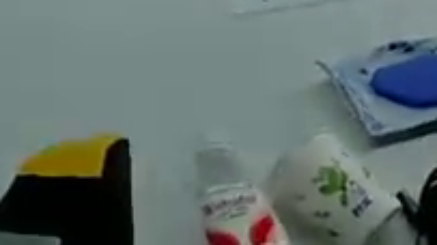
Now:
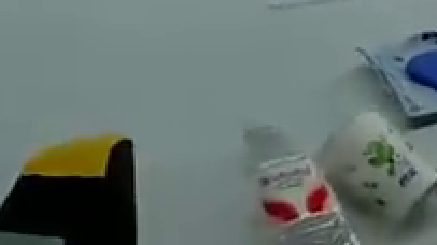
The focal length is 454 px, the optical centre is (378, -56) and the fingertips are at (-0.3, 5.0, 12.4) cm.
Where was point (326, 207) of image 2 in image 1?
[270, 239]
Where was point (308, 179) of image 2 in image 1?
[253, 208]
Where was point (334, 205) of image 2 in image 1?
[280, 237]
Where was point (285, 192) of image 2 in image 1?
[228, 222]
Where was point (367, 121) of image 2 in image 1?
[320, 144]
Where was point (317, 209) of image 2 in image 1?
[261, 242]
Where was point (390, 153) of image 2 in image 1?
[343, 180]
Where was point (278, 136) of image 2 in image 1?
[228, 159]
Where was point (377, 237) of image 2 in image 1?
out of view
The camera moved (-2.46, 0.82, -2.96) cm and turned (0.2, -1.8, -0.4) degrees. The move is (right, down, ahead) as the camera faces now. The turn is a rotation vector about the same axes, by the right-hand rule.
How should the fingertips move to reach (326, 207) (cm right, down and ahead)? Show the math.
Match in image 1: (270, 239)
Lens distortion: too large to triangulate
Depth: about 26.0 cm
Right of the camera: about -3.4 cm
Down from the camera: about 17.3 cm
From the fingertips = (right, down, depth) - fingertips = (-3.4, 17.3, 26.0) - (-0.3, 5.0, 12.4) = (-3.1, 12.3, 13.6) cm
Between the fingers? no
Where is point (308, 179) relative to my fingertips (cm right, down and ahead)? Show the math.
Match in image 1: (253, 208)
Lens distortion: too large to triangulate
Depth: about 27.7 cm
Right of the camera: about -4.7 cm
Down from the camera: about 16.0 cm
From the fingertips = (right, down, depth) - fingertips = (-4.7, 16.0, 27.7) - (-0.3, 5.0, 12.4) = (-4.4, 11.0, 15.3) cm
Between the fingers? no
